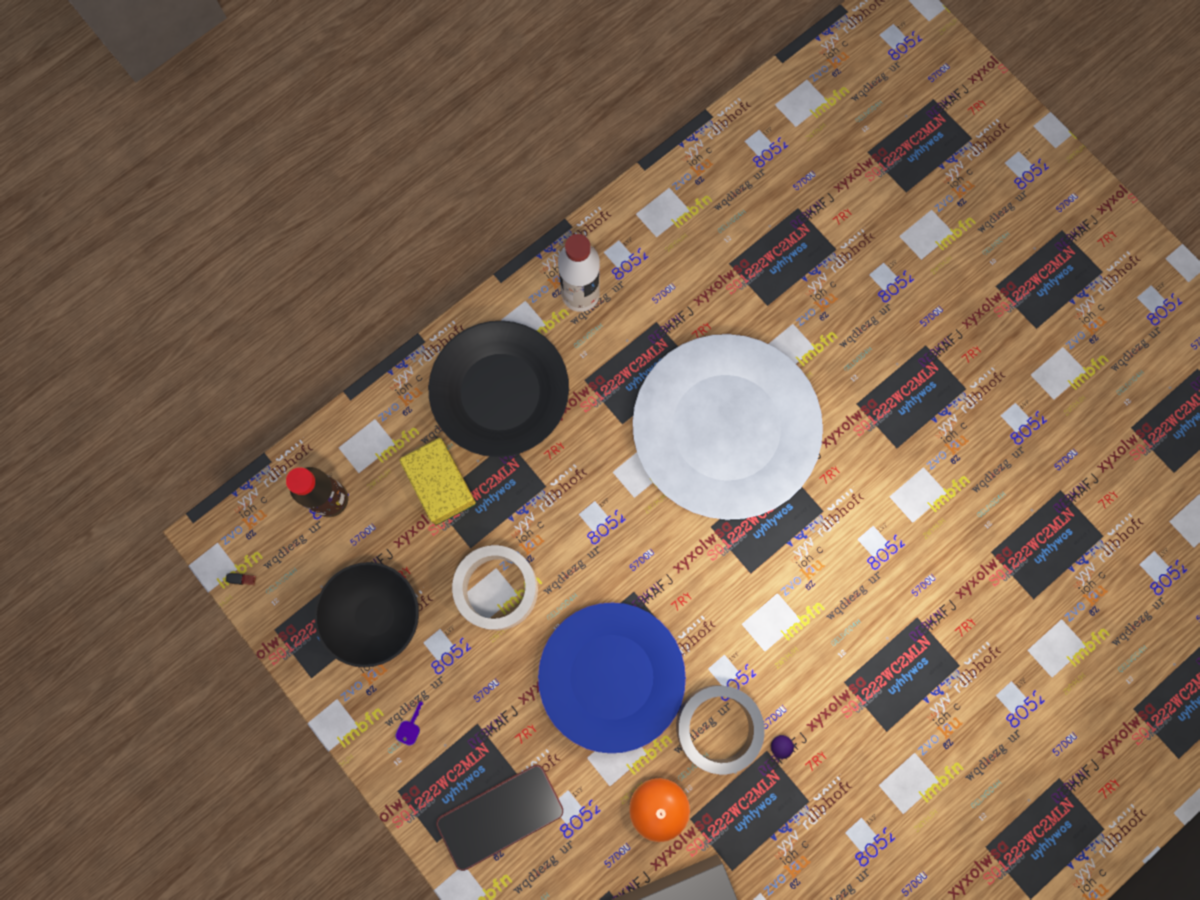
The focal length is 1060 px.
Prompt: How wide is the plate @ 611,678 from the gripper's point of view?
(A) 0.2 meters
(B) 0.1 meters
Response: A

Prompt: Need depth of the bottle @ 317,491 from the camera.
(A) 2.2 meters
(B) 1.2 meters
(C) 0.7 meters
(D) 3.8 meters
Response: B

Prompt: Please tell me the depth of the plate @ 611,678 as seen from the camera.
(A) 5.1 meters
(B) 1.3 meters
(C) 2.6 meters
Response: B

Prompt: Range to the key?
(A) 2.1 meters
(B) 1.3 meters
Response: B

